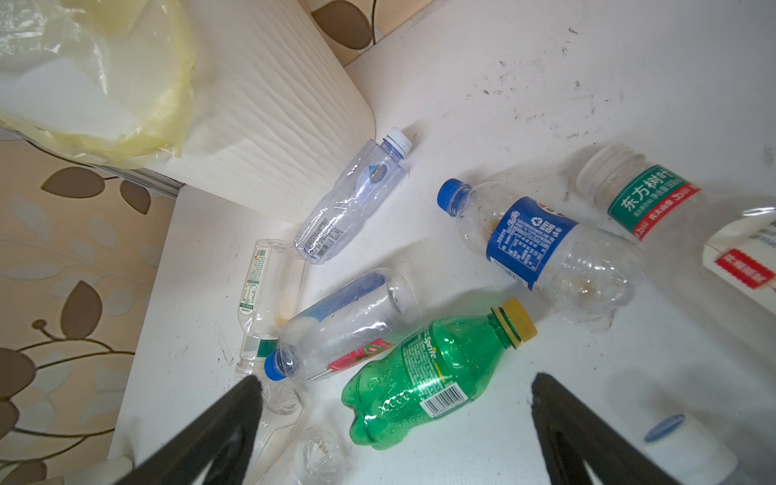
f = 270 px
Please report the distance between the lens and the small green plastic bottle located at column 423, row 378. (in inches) ~7.8 in
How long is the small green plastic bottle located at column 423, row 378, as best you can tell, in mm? ~156 mm
